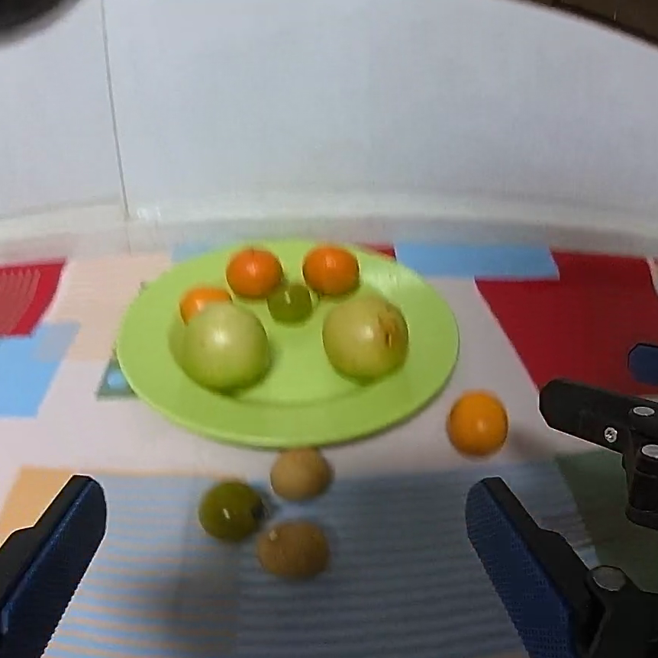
in this photo, which way does the orange at column 479, row 416 have to slide to end up at the dark green fruit at column 229, row 508: right or left?
Left
Horizontally in the photo, is the path from the orange at column 479, row 416 to the green plate at column 305, row 402 to the right or to the left?
Left
What vertical direction in the picture is the green plate at column 305, row 402 from the dark green fruit at column 229, row 508, up or down?
Up
Considering the gripper fingers open to 2.5 inches, is the dark green fruit at column 229, row 508 narrow enough to fit between them?
Yes
